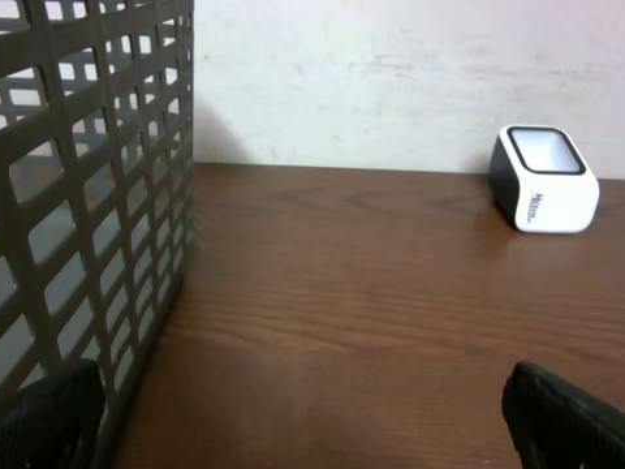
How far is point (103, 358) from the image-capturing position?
0.199m

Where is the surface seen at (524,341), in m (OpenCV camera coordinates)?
(0.167, 0.085, 0.337)

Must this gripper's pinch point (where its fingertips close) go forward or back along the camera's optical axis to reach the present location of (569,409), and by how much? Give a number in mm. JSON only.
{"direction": "back", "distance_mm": 21}

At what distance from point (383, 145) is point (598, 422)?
55.4 centimetres

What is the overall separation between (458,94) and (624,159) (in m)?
0.264

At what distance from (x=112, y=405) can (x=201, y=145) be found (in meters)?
0.440

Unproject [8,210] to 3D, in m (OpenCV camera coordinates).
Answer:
(-0.088, -0.007, 0.119)

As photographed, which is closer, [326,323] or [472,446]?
[472,446]

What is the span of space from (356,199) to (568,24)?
1.089ft

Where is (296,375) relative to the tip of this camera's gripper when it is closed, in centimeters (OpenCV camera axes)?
(-0.8, 6.6, 20.5)

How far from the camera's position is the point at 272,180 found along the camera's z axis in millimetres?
571

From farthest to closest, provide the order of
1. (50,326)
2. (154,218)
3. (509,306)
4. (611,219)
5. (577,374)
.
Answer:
(611,219) → (509,306) → (577,374) → (154,218) → (50,326)

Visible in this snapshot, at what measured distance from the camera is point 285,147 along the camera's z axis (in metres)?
0.599

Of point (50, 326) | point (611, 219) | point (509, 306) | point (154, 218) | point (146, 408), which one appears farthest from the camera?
point (611, 219)

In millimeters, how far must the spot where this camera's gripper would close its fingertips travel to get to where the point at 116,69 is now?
157

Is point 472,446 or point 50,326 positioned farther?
point 472,446

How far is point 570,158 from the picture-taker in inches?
19.00

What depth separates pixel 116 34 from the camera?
0.575ft

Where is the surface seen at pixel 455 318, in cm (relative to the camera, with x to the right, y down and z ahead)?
(11.9, 7.0, 35.7)

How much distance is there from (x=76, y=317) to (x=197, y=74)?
45.6cm

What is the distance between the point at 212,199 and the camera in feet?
1.699

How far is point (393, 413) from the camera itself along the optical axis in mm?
277

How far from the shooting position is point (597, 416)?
0.069m

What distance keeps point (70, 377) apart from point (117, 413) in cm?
17.6

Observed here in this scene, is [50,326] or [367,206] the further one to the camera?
[367,206]

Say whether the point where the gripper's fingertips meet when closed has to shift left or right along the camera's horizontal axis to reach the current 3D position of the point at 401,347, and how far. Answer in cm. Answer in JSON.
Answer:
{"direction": "right", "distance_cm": 7.2}

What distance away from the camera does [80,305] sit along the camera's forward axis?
0.555 ft
